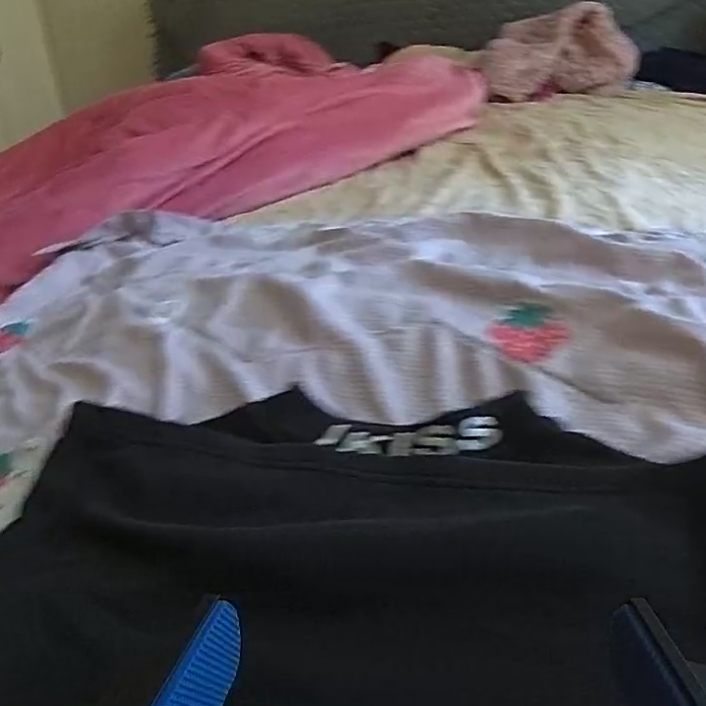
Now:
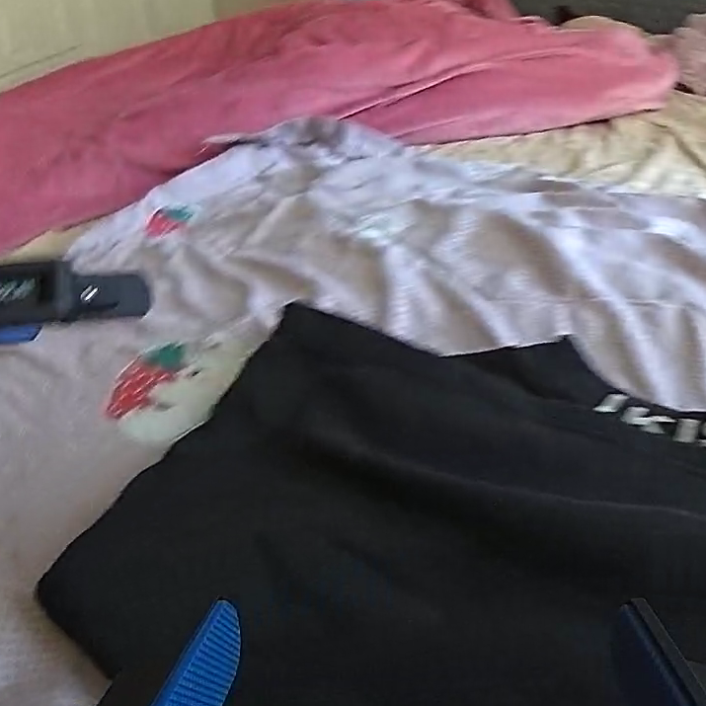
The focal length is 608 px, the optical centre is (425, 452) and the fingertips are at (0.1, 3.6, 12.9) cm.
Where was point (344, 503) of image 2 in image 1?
[100, 562]
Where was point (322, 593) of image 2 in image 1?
[84, 637]
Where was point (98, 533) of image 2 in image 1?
out of view
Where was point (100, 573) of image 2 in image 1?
out of view
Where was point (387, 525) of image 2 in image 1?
[128, 575]
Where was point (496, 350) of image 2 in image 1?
[241, 407]
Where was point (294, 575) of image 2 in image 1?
[66, 625]
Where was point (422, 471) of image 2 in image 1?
[153, 526]
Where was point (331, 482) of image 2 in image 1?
[93, 547]
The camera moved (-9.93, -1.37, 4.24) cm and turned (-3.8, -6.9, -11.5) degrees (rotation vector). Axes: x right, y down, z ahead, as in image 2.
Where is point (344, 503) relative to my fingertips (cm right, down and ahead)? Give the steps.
Same point in image 1: (100, 562)
Lens distortion: too large to triangulate
Depth by eye: about 23.8 cm
Right of the camera = (x - centre x) * depth / focal length = (344 - 425) * 23.8 / 608 = -3.2 cm
Down from the camera = (y - centre y) * depth / focal length = (503 - 452) * 23.8 / 608 = 2.0 cm
Offset = (right, down, depth) - fingertips = (-3.2, 2.0, 23.8) - (0.1, 3.6, 12.9) = (-3.3, -1.6, 10.9) cm
Would the fingertips close on that exact spot? no
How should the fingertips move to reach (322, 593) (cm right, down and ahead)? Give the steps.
Same point in image 1: (84, 637)
Lens distortion: too large to triangulate
Depth by eye: about 21.0 cm
Right of the camera: about -3.7 cm
Down from the camera: about 5.0 cm
Offset = (right, down, depth) - fingertips = (-3.7, 5.0, 21.0) - (0.1, 3.6, 12.9) = (-3.8, 1.4, 8.1) cm
Would the fingertips close on that exact spot? no
